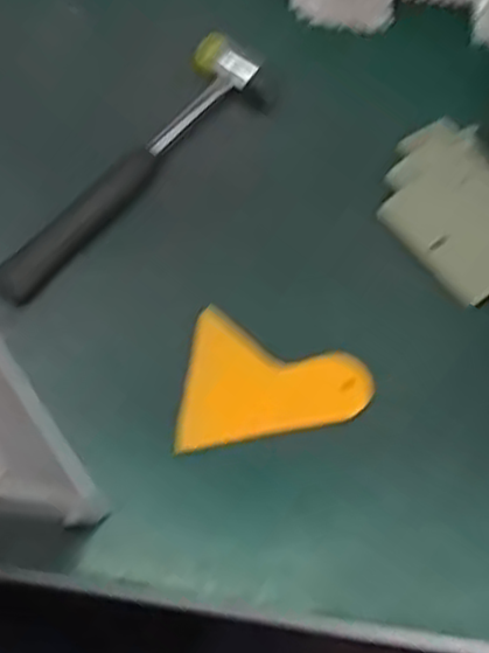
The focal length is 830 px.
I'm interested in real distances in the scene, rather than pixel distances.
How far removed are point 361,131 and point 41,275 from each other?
253 millimetres

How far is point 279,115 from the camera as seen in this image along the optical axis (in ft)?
1.881

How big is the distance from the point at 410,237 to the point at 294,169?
101 millimetres

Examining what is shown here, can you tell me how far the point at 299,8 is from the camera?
0.616m

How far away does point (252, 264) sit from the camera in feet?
1.913

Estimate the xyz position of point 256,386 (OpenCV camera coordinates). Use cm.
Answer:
(0.6, 3.3, 46.9)

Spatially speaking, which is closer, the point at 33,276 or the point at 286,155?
the point at 33,276

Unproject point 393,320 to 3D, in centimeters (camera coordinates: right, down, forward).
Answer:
(10.3, -0.4, 59.0)

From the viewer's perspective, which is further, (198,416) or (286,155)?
(286,155)

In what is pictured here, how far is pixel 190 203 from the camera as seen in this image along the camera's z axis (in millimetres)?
562

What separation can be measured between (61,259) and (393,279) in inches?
9.32

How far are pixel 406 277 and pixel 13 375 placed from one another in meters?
0.291

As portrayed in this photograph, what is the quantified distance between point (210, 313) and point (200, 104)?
0.152 m

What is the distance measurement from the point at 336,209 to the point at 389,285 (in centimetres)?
6.4

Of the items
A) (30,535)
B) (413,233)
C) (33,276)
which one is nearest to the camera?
(30,535)

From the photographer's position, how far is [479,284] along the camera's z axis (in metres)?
0.520

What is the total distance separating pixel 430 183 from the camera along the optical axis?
0.536m

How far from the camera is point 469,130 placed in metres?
0.580

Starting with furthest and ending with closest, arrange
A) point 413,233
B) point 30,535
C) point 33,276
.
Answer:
point 413,233, point 33,276, point 30,535

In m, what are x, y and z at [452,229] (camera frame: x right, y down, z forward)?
(0.127, -0.060, 0.525)

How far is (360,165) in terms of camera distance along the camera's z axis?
589 millimetres

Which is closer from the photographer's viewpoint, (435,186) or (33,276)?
(33,276)

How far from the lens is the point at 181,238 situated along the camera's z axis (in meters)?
0.565
